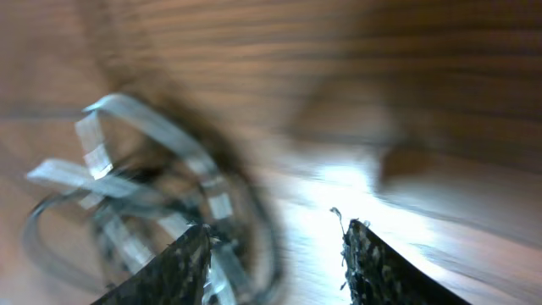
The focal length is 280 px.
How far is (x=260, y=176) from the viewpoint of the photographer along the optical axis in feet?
0.433

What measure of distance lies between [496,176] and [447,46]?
0.044 meters

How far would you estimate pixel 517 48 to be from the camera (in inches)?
2.94

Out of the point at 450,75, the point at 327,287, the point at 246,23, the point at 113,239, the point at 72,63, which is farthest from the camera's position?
the point at 113,239

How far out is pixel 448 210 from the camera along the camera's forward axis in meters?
0.096

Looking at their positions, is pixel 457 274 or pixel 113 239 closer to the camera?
pixel 457 274

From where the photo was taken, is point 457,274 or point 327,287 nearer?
point 457,274

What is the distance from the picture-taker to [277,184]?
0.129 metres

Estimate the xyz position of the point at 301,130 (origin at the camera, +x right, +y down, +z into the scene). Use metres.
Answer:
(0.013, -0.009, 0.114)

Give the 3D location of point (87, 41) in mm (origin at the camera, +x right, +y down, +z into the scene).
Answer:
(-107, -65, 161)

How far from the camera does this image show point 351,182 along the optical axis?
4.36 inches

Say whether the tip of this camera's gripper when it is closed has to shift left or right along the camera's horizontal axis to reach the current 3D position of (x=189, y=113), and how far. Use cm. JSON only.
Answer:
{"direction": "left", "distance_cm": 4.0}

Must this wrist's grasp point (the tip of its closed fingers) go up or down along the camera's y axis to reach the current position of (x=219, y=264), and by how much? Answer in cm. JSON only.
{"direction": "down", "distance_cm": 3.5}

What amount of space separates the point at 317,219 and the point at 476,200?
6.0cm

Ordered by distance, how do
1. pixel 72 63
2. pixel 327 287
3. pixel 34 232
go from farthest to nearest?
1. pixel 34 232
2. pixel 72 63
3. pixel 327 287

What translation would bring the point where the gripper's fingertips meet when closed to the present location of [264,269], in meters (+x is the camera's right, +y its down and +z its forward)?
(-0.002, 0.031, 0.057)

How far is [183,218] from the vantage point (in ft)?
0.564

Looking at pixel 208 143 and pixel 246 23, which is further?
pixel 208 143

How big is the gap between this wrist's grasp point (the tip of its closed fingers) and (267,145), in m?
0.048

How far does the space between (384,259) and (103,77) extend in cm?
17.6

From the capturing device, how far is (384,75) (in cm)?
9.2

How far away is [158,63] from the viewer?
0.140 m

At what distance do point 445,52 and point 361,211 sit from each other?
0.211 feet

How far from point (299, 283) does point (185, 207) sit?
3.11 inches

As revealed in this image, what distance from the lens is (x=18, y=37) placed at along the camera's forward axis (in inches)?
7.78

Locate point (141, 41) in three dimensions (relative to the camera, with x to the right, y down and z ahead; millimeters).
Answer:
(-65, -57, 141)

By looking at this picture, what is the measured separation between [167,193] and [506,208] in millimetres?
164
